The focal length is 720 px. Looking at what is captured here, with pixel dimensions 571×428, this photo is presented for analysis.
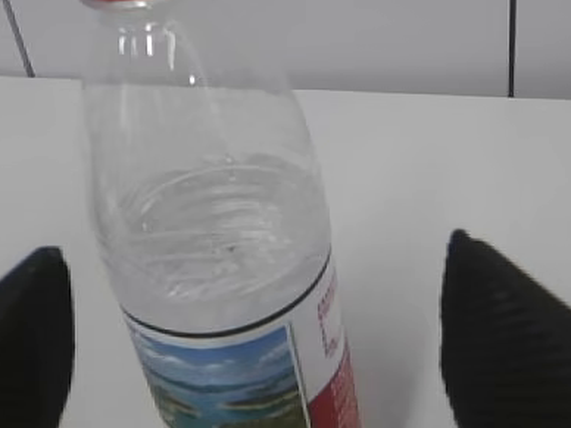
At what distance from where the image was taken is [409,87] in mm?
523

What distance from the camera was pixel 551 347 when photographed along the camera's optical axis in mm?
90

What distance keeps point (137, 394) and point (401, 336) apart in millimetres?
121

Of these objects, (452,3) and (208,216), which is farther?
(452,3)

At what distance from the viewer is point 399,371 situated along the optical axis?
1.058 feet

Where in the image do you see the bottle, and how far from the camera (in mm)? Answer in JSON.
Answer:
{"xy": [231, 397], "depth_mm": 197}

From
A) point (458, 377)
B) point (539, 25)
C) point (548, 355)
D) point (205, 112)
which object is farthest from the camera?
point (539, 25)

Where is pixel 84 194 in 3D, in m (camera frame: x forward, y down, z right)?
(0.469, -0.012, -0.131)

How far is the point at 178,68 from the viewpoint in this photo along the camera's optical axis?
15.9cm

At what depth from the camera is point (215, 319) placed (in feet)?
0.602

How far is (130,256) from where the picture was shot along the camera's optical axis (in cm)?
18.0

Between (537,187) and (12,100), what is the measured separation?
0.422 metres

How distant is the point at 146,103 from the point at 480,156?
31.0 centimetres

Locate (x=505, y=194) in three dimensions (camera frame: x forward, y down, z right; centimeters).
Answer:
(40.4, -1.1, 12.1)

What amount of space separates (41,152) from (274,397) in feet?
1.241

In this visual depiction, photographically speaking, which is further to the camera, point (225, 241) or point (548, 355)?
point (225, 241)

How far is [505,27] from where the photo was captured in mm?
472

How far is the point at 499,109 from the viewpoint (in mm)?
472
